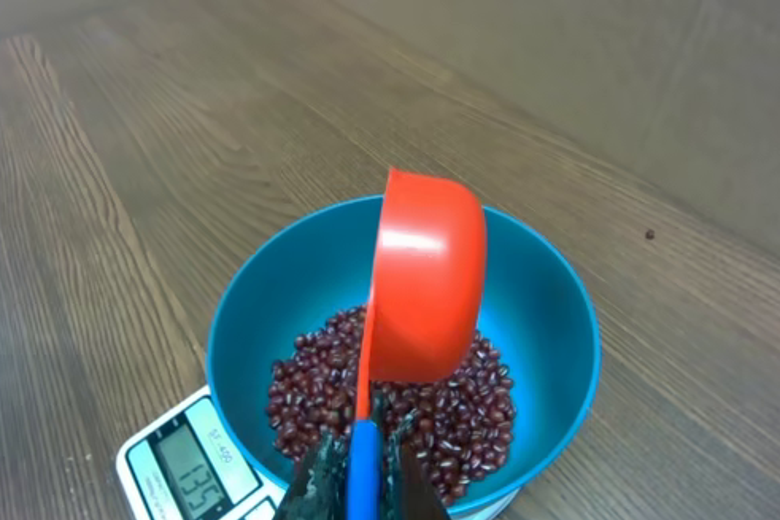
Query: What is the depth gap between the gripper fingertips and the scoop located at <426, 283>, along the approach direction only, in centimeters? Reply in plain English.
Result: The remaining forward travel before the fingers are even with the scoop located at <426, 283> is 4.5 cm.
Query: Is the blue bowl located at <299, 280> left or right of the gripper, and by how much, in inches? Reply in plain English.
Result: Centering the tool tip on the blue bowl located at <299, 280> calls for a sideways translation of 1.8 in to the left.
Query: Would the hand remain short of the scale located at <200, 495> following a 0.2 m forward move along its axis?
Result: No
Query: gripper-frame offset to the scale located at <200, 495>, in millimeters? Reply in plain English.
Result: The hand-frame displacement from the fingertips to the scale located at <200, 495> is 94 mm to the left, 141 mm down and 126 mm forward.
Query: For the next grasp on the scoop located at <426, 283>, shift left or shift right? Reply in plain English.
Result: Compared with the jaws, the scoop located at <426, 283> is off to the right.
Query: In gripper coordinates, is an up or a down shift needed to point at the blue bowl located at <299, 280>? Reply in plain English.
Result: For pointing at the blue bowl located at <299, 280>, the required vertical shift in the gripper's frame is down.
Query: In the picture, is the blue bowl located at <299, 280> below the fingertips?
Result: No.
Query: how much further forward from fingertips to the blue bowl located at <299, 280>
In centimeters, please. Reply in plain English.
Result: The approach-axis offset between the TCP and the blue bowl located at <299, 280> is 18.9 cm.
